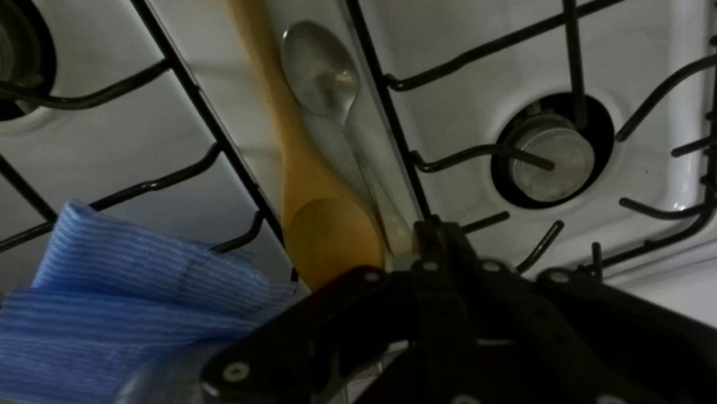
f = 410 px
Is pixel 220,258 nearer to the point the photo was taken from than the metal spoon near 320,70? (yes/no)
no
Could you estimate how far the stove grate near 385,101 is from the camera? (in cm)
That's 27.8 centimeters.
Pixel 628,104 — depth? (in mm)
Looks like 321 millimeters.
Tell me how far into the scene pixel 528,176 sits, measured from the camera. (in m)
Looks like 0.323 meters.
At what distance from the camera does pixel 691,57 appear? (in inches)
It's roughly 11.9 inches from the lens.
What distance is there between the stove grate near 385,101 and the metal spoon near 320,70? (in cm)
5.4 centimeters
